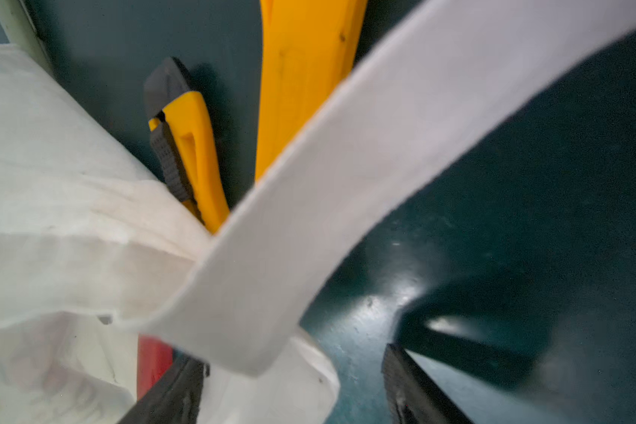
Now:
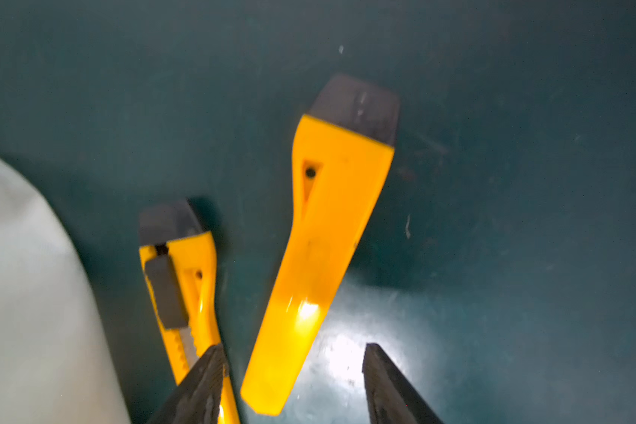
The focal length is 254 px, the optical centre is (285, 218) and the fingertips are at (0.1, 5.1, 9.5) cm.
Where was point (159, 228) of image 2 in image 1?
[154, 94]
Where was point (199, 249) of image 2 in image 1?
[188, 111]
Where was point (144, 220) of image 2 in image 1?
[145, 92]
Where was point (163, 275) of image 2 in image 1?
[162, 143]
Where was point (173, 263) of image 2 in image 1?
[171, 130]
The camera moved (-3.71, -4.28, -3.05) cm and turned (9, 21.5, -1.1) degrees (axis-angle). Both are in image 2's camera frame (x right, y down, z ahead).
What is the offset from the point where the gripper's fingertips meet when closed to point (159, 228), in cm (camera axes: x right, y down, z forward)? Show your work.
Match in image 1: (154, 94)
Lens distortion: small
Without the rotation = (154, 94) rotated by (-9, -21.5, 1.1) degrees = (17, 105)
Disparity in x = 17 − 159 = -142 px
Pixels from centre = 17 − 285 = -268 px
Depth = (focal length × move right − pixels from centre × move ahead) ÷ disparity = (254 × (-3.71) − (-268) × (-3.05)) ÷ (-142) = (-942.34 − 817.4) ÷ (-142) = -1759.74 ÷ (-142) = 12.4 cm
Right of the camera = (x − centre x) × depth ÷ focal length = (159 − 285) × 12.4 ÷ 254 = -6.2 cm
Down from the camera = (y − centre y) × depth ÷ focal length = (228 − 218) × 12.4 ÷ 254 = 0.5 cm
Offset = (right, down, depth) − fingertips = (-6.2, 0.5, 12.4) − (0.1, 5.1, 9.5) = (-6.3, -4.6, 2.9) cm
Is that point where the fingertips would close? no
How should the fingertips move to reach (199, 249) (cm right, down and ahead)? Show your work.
Match in image 1: (188, 111)
Lens distortion: small
Without the rotation = (188, 111) rotated by (-9, -21.5, 1.1) degrees = (67, 132)
Disparity in x = 67 − 199 = -132 px
Pixels from centre = 67 − 285 = -218 px
Depth = (focal length × move right − pixels from centre × move ahead) ÷ disparity = (254 × (-3.71) − (-218) × (-3.05)) ÷ (-132) = (-942.34 − 664.9) ÷ (-132) = -1607.24 ÷ (-132) = 12.2 cm
Right of the camera = (x − centre x) × depth ÷ focal length = (199 − 285) × 12.2 ÷ 254 = -4.1 cm
Down from the camera = (y − centre y) × depth ÷ focal length = (249 − 218) × 12.2 ÷ 254 = 1.5 cm
Offset = (right, down, depth) − fingertips = (-4.1, 1.5, 12.2) − (0.1, 5.1, 9.5) = (-4.2, -3.6, 2.7) cm
Is that point where the fingertips would close? no
